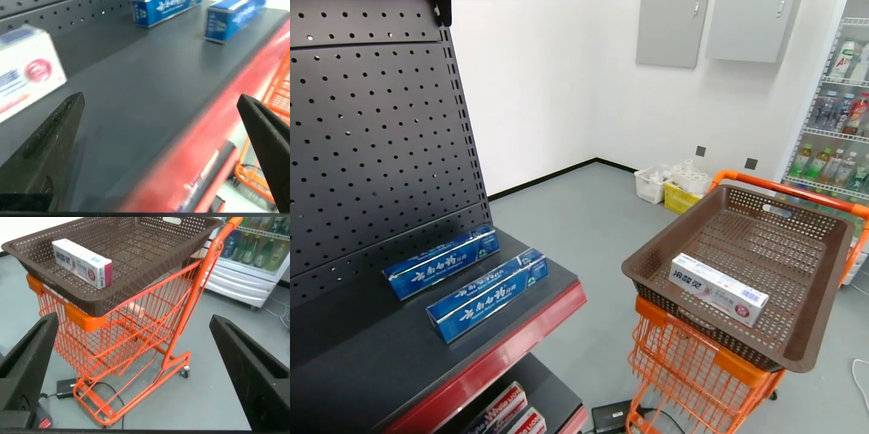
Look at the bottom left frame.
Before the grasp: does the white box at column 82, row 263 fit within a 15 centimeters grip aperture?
Yes
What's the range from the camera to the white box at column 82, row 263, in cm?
43.2 centimeters
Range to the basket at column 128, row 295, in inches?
15.6 inches
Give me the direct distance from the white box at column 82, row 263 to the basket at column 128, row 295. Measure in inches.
5.1 inches
